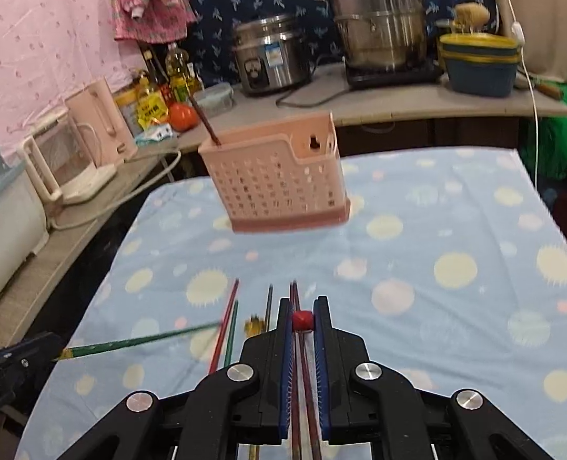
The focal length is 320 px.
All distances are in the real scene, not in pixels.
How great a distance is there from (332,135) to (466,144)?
1.893 ft

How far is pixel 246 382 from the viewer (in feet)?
0.239

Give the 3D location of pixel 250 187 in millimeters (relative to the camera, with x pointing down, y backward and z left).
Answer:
(-59, -455, 46)

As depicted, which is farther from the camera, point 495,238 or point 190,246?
point 190,246

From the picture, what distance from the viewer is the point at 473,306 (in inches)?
11.43

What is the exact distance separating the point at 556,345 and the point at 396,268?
209 millimetres

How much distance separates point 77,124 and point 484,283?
919 millimetres

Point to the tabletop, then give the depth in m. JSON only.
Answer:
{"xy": [460, 349], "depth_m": 0.261}

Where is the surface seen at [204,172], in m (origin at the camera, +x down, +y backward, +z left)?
(-0.186, -1.028, 0.258)

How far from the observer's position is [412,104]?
27.36 inches

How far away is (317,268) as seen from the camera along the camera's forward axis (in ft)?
1.326

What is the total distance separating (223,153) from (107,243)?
0.513 meters

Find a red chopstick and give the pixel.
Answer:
(303, 320)

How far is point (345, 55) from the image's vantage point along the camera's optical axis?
2.882 feet

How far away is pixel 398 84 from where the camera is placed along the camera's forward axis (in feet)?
2.687

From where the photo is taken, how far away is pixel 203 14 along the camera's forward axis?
3.641 feet

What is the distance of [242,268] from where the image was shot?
0.444 m

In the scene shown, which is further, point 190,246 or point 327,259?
point 190,246

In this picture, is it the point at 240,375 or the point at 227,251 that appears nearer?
the point at 240,375
